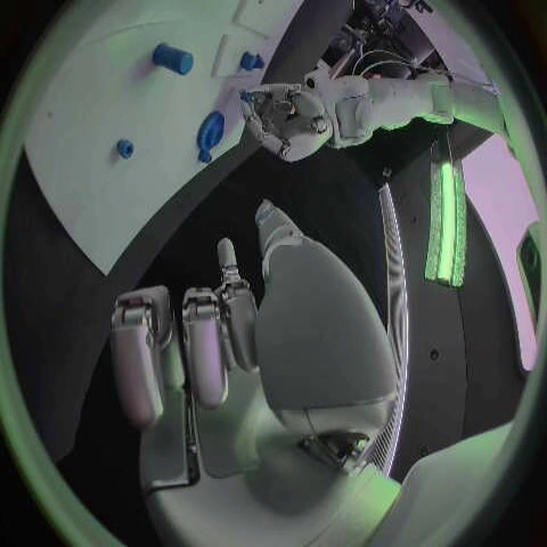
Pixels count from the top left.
**Question:** what depth is the spot at (149, 181) at
(1) 10.6 centimeters (2) 15.9 centimeters
**Answer:** (2)

**Question:** Please report how much more distance separates the camera from the spot at (242, 139) than from the spot at (146, 222).
(1) 8.6 centimeters (2) 12.2 centimeters (3) 17.2 centimeters (4) 6.1 centimeters
**Answer:** (3)

**Question:** What's the distance to the spot at (372, 270) from the camera position?
(1) 48.5 centimeters (2) 71.1 centimeters (3) 104.3 centimeters (4) 153.0 centimeters
**Answer:** (4)

**Question:** What is the depth value of the spot at (147, 221)?
(1) 20.1 centimeters (2) 81.7 centimeters (3) 51.2 centimeters (4) 32.1 centimeters
**Answer:** (1)

**Question:** Compute the depth of the spot at (396, 286) in camera coordinates.
(1) 119.5 centimeters (2) 174.2 centimeters (3) 253.9 centimeters
**Answer:** (2)

**Question:** From where this photo was taken, how far away is the spot at (169, 156)?
(1) 4.1 centimeters (2) 16.7 centimeters (3) 8.3 centimeters (4) 2.1 centimeters
**Answer:** (2)

